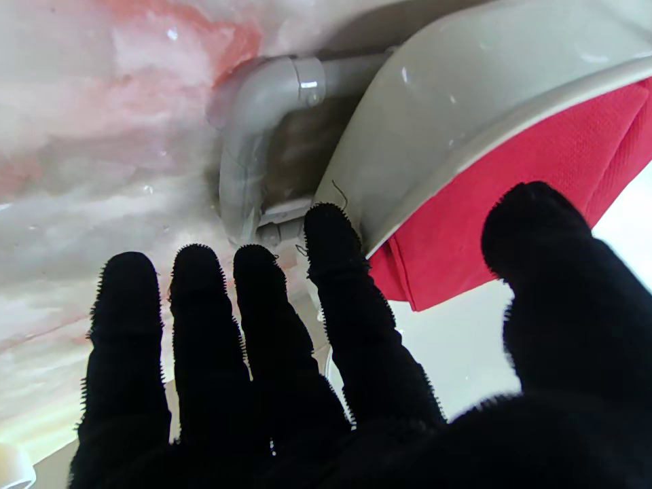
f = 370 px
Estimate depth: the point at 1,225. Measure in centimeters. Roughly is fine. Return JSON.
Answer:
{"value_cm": 13}
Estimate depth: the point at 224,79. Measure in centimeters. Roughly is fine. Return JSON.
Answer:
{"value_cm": 12}
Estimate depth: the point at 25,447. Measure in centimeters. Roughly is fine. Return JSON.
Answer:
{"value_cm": 34}
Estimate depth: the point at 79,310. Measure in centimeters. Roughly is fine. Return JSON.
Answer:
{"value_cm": 21}
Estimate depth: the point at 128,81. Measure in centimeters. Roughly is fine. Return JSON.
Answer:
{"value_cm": 11}
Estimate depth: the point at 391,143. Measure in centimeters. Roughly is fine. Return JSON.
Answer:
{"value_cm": 12}
